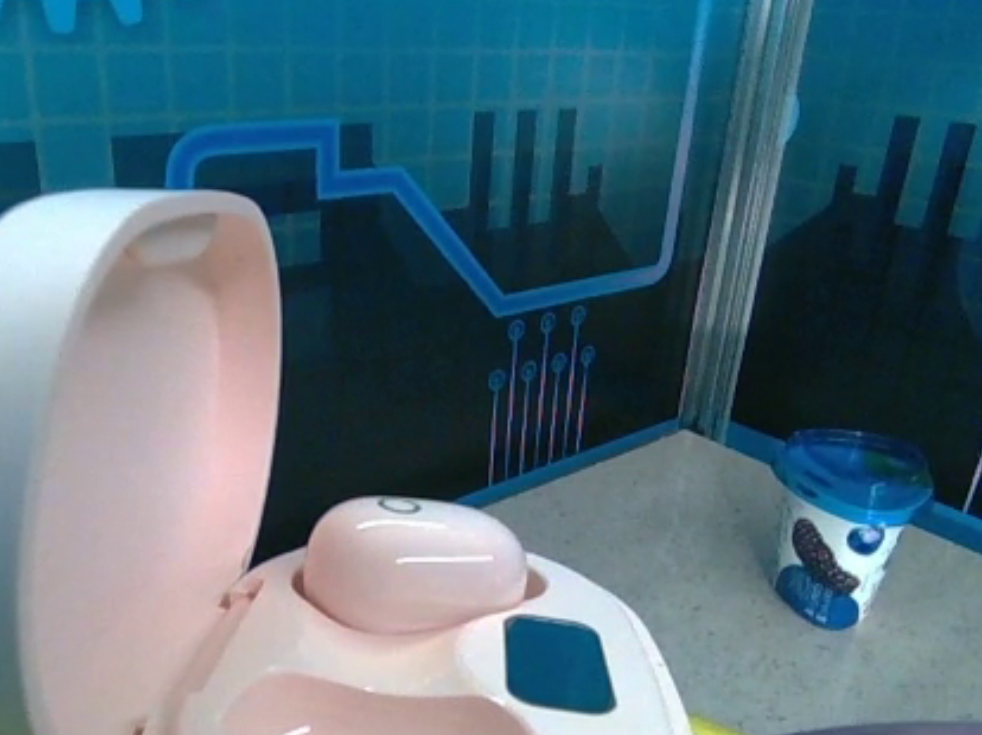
If the arm drove the camera straight at either of the blue-lidded cup or the pink earbud at column 399, row 565 at the same speed, which would leave less time to stop before impact?
(A) the blue-lidded cup (B) the pink earbud
Answer:
(B)
Mirror the photo across its vertical centre line. From the pink earbud at column 399, row 565, which way is the blue-lidded cup now, right or left?
(A) left (B) right
Answer:
(A)
If a robot used the blue-lidded cup's position as its estimate of where the pink earbud at column 399, row 565 is, which way would that estimate be off in the image, right or left?
(A) right (B) left
Answer:
(A)
